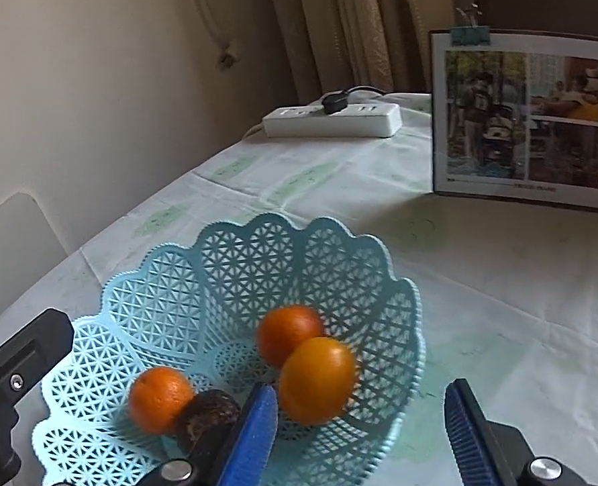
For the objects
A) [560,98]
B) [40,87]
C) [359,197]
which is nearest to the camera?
[560,98]

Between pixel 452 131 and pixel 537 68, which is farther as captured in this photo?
pixel 452 131

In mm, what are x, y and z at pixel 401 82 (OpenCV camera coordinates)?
(189, -316, 744)

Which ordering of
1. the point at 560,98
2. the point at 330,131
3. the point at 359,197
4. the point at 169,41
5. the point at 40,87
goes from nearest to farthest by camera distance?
1. the point at 560,98
2. the point at 359,197
3. the point at 330,131
4. the point at 40,87
5. the point at 169,41

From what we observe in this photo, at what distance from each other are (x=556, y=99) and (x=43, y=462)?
41.1 centimetres

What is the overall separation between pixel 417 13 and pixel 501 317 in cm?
63.6

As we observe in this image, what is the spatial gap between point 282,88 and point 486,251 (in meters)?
0.746

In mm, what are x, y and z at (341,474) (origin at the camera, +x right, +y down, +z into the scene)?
(15, 92, 145)

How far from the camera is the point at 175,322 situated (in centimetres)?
27.0

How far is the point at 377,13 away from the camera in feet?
2.148

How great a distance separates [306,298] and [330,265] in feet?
0.088

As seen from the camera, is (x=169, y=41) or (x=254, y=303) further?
(x=169, y=41)

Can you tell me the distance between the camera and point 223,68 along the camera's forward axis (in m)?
0.807

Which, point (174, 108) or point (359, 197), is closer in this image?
point (359, 197)

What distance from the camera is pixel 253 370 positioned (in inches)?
9.31

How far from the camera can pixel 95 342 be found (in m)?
0.241

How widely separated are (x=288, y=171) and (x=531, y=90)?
0.263 metres

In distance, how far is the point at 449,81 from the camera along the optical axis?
12.05 inches

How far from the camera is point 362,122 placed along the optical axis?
1.557 ft

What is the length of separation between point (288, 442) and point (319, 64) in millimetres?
789

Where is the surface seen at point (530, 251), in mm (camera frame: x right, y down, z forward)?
(162, 3, 258)

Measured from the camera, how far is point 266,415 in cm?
10.5

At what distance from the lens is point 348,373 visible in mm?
183
